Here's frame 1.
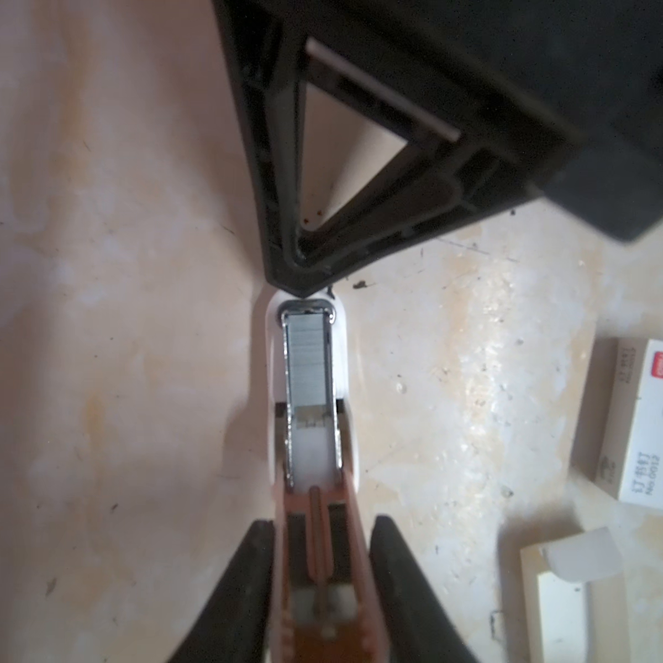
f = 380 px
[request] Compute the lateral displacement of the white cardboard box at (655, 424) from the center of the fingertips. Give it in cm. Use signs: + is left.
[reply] -11.7
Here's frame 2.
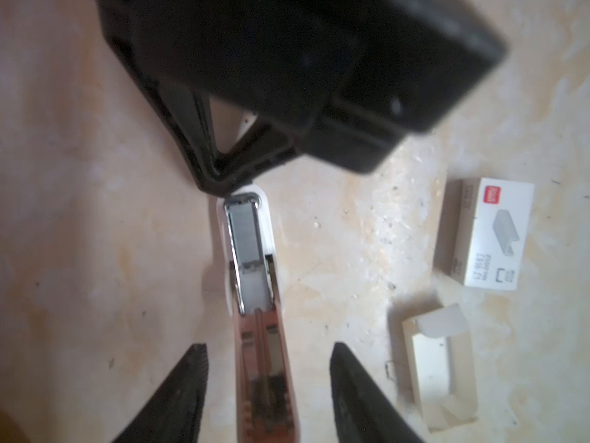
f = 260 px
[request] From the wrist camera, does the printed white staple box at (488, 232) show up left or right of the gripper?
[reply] right
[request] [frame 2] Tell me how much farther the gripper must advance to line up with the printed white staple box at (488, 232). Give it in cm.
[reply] 5.3
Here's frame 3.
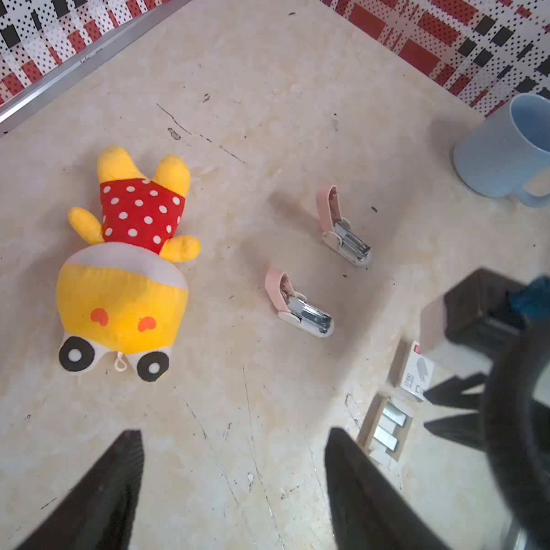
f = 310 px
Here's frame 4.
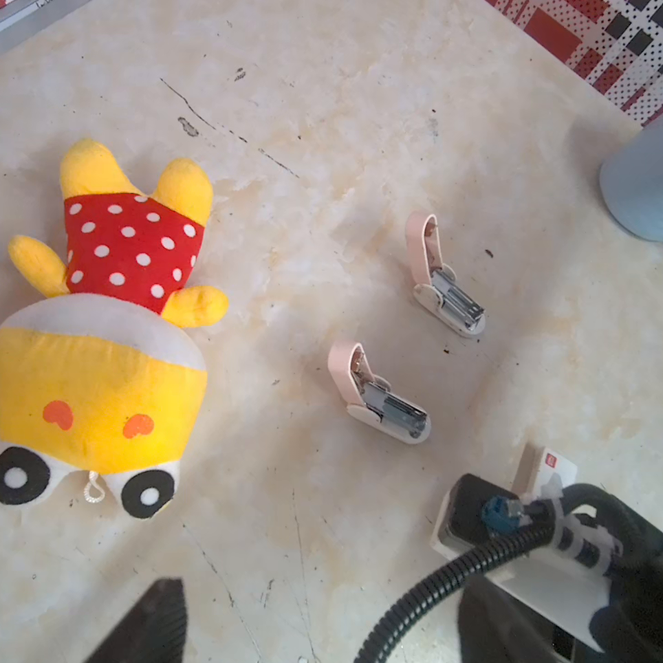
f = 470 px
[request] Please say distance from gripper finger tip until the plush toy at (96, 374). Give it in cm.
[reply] 19.2
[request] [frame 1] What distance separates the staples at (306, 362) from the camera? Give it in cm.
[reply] 11.9
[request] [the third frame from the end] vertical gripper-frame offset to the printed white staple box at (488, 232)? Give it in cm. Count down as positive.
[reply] -1.9
